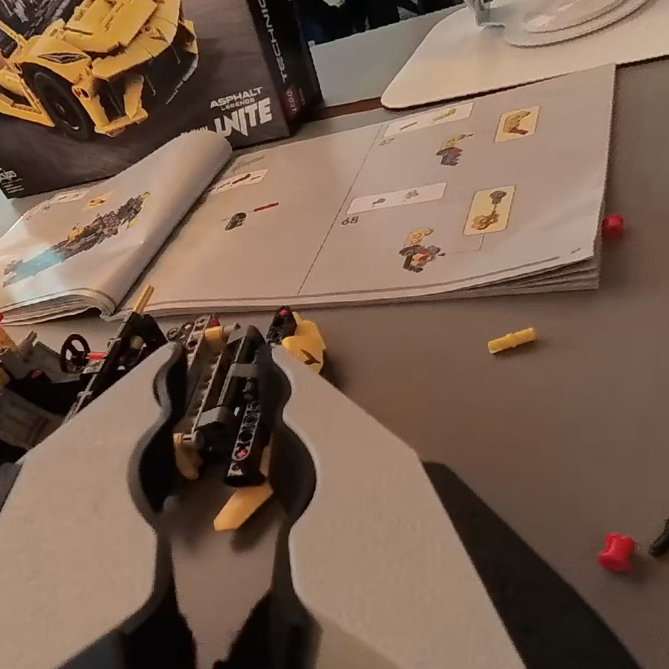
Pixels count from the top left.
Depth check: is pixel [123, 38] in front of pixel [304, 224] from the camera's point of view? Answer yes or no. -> No.
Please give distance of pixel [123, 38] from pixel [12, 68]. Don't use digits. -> Fourteen centimetres.
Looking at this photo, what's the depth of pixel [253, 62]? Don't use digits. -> Forty-five centimetres.
